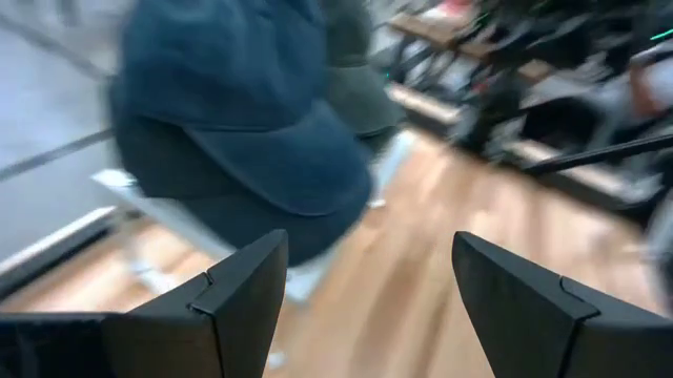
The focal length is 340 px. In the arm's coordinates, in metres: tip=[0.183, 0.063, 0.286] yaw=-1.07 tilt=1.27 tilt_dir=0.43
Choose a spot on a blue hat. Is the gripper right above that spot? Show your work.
Blue hat: pixel (221, 77)
Spot straight below the gripper: below the picture
Offset right in the picture ≈ -0.086 m
Offset up in the picture ≈ 0.146 m
Picture right, in the arm's axes = (cos(yaw), sin(yaw)) = (cos(-1.07), sin(-1.07)) = (0.480, -0.877)
Picture up, in the arm's axes = (-sin(yaw), cos(yaw)) = (0.877, 0.480)
Move = offset right × picture right + offset up × picture up = -0.086 × (0.480, -0.877) + 0.146 × (0.877, 0.480) = (0.087, 0.146) m
Goal = tip + move = (0.183, 0.063) + (0.087, 0.146) = (0.270, 0.209) m
Length of the move = √(0.087² + 0.146²) = 0.170 m
Lined up (within 0.02 m)? 0.170 ≥ 0.02, so no
